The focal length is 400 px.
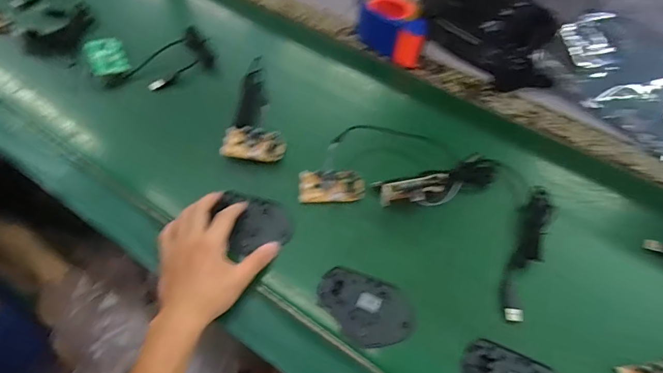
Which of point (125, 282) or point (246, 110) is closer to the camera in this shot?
point (246, 110)

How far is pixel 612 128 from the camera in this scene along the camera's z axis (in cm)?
57.8

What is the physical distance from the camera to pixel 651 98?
56.1cm

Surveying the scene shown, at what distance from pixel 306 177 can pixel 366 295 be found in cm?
17.3

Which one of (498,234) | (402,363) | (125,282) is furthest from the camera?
(125,282)

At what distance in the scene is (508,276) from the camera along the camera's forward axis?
0.468 metres

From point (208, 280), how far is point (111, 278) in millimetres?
522

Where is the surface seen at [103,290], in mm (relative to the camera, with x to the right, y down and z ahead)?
(-463, 211, 806)

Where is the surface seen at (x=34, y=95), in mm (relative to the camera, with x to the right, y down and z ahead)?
(-491, -150, 657)

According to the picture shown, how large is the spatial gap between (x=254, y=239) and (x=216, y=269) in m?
0.075

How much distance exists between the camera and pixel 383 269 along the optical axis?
1.627ft

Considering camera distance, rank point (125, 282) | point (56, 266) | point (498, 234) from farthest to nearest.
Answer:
point (56, 266) → point (125, 282) → point (498, 234)

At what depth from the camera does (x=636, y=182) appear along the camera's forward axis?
533 mm

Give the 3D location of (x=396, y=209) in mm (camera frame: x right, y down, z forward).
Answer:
(86, 31, 527)

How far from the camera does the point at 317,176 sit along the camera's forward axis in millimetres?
534

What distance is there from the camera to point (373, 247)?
0.510 metres

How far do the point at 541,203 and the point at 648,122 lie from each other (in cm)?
22.2

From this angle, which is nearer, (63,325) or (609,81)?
(609,81)

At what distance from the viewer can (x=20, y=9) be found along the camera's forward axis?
2.450 ft

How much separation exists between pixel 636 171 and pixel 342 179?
408mm

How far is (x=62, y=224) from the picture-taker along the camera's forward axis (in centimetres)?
104.5

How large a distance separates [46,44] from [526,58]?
82.2cm

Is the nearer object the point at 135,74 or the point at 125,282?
the point at 135,74
